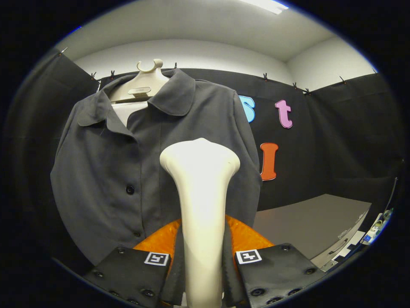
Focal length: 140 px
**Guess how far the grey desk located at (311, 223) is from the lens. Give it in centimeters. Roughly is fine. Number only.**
32

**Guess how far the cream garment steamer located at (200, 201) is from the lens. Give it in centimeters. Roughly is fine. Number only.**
11

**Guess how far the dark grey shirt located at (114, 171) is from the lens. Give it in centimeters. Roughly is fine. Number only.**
21

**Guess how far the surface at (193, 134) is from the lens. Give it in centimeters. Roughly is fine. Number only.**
24

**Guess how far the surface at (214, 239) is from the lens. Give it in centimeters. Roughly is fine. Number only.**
9

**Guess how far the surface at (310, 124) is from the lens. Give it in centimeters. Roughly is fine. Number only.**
112

